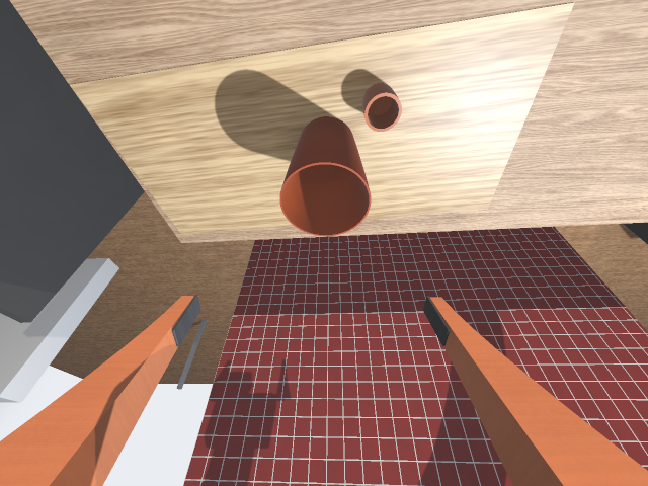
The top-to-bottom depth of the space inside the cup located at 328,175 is 131 mm.
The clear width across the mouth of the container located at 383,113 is 35 mm.
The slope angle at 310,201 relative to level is 86°.
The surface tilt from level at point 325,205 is 86°.
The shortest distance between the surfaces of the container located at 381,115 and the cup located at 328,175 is 23 mm.
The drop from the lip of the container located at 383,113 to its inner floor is 38 mm.
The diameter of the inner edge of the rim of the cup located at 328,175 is 91 mm.
